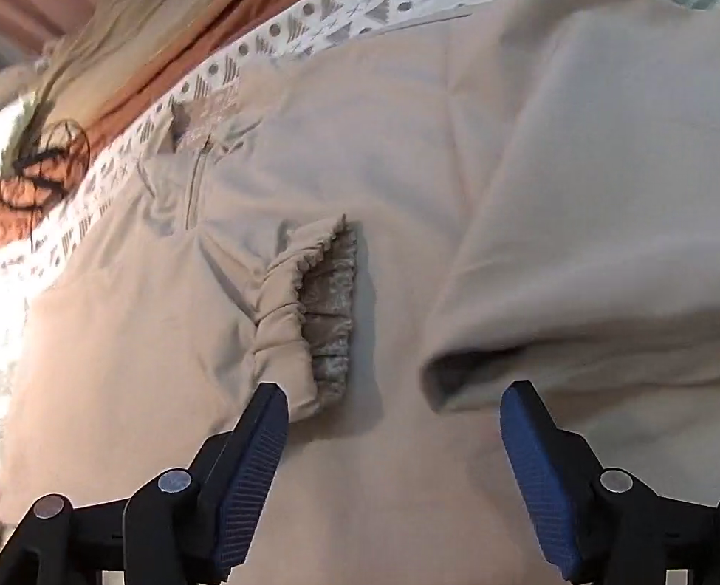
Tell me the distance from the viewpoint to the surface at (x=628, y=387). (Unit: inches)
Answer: 5.2 in
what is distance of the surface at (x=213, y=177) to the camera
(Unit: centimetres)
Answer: 35.4 cm
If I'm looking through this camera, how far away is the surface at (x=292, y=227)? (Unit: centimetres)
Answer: 26.3 cm
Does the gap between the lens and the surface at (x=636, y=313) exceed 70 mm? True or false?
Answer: True
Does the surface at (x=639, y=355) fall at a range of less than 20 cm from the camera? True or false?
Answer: True
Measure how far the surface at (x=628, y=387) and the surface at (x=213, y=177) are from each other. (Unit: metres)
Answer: 0.333 m
